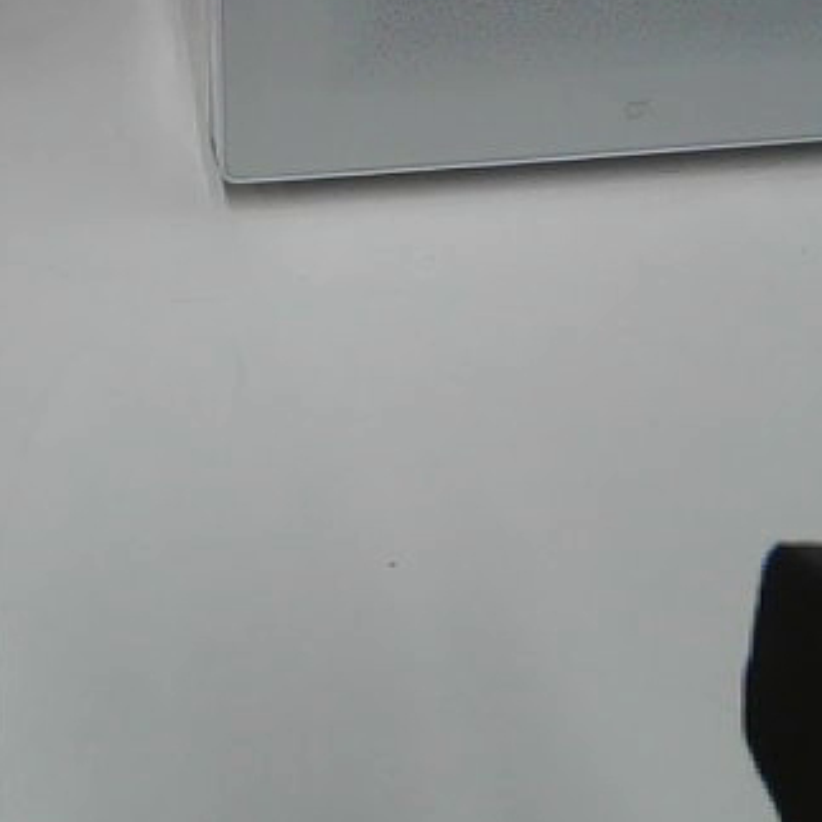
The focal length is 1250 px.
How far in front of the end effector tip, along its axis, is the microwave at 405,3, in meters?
Roughly 0.419 meters

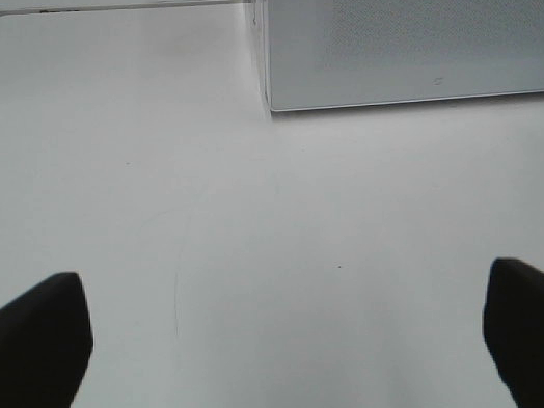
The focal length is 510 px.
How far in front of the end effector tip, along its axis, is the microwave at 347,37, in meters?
Roughly 0.407 meters

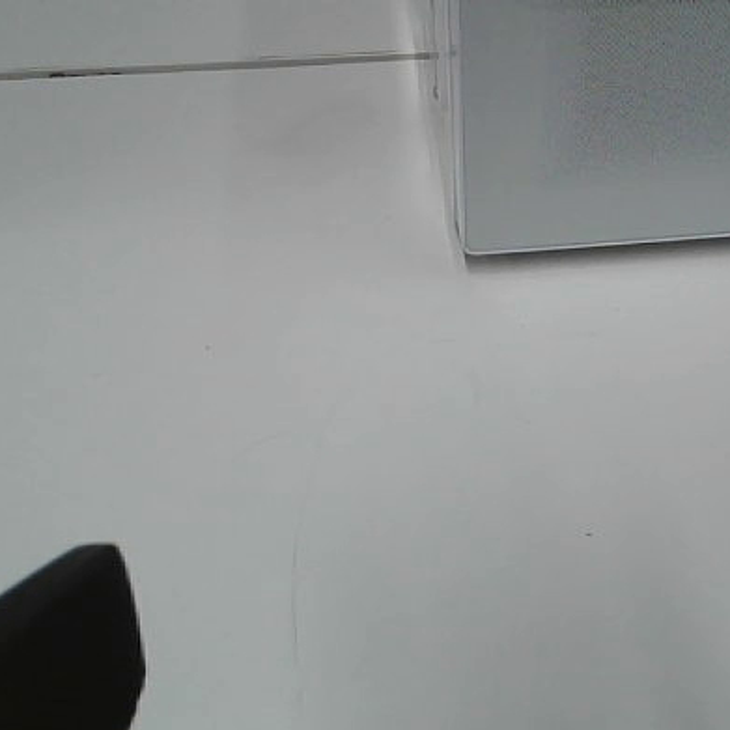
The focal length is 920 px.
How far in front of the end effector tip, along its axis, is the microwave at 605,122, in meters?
Roughly 0.408 meters

